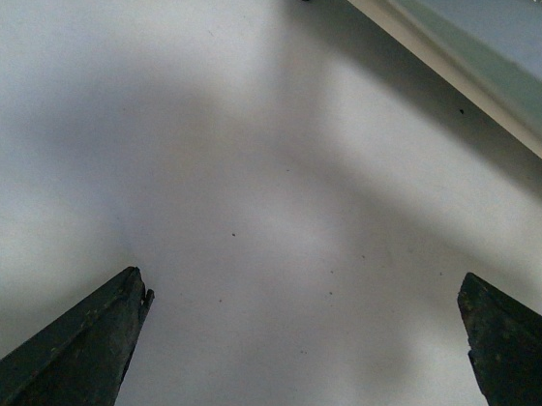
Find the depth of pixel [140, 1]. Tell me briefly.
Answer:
Roughly 13.2 cm.
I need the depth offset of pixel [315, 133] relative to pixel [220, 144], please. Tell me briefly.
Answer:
Just about 2.6 cm.
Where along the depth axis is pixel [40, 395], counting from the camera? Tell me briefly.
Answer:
Roughly 6.0 cm.
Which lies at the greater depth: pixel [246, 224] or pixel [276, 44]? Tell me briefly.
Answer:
Pixel [276, 44], it's more distant.
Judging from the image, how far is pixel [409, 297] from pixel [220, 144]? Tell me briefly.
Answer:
It comes to 10.2 cm.
